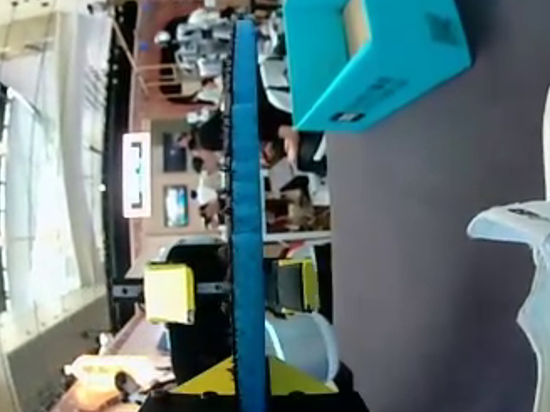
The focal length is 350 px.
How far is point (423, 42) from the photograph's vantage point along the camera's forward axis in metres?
0.34

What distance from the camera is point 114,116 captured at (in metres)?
6.63

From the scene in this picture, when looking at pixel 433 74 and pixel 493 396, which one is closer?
pixel 493 396

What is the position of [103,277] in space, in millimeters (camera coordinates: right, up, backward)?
(-3609, -1471, -6703)

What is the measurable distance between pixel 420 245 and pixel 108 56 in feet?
25.13

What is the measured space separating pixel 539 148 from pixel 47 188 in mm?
6911

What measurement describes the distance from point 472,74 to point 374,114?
0.738ft

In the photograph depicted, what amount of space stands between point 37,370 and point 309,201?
18.045 feet

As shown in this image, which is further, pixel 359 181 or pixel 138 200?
pixel 138 200

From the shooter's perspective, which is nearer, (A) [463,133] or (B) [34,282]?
(A) [463,133]

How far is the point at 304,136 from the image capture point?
78.37 inches

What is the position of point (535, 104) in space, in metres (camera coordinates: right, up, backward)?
(0.260, 0.104, -0.271)

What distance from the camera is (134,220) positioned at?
21.838ft

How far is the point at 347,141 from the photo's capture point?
0.79 metres

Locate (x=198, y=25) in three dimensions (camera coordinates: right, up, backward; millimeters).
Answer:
(-917, 2268, -3940)

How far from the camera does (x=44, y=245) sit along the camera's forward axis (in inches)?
216.66

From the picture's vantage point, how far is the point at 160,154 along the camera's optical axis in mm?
6615

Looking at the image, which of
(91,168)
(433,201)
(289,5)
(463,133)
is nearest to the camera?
(463,133)

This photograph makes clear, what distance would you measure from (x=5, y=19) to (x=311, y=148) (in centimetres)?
668.7

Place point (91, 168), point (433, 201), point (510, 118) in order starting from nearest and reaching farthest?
point (510, 118) < point (433, 201) < point (91, 168)

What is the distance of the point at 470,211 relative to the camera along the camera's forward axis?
0.39 meters

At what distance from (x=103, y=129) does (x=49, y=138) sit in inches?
51.00

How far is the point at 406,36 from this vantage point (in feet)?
1.10
